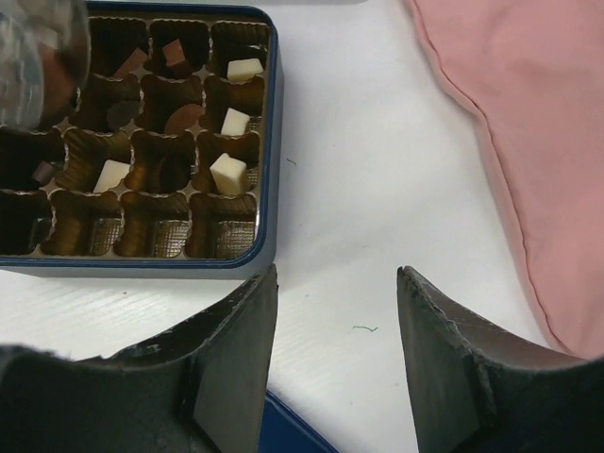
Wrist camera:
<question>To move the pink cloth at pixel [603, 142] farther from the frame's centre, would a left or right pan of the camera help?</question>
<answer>Left.</answer>
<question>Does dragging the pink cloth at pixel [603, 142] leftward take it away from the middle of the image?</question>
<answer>No.</answer>
